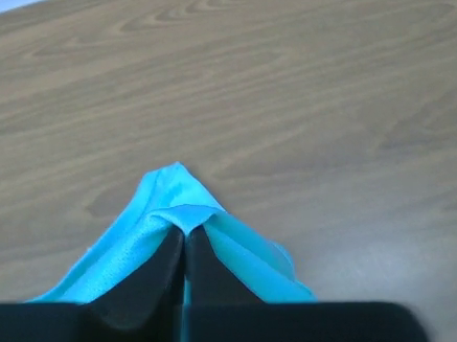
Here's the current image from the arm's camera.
fingertip-to-cloth at (181, 201) lateral offset: 0.4 inches to the left
remaining TCP advance to the cloth at (181, 201): 4.7 inches
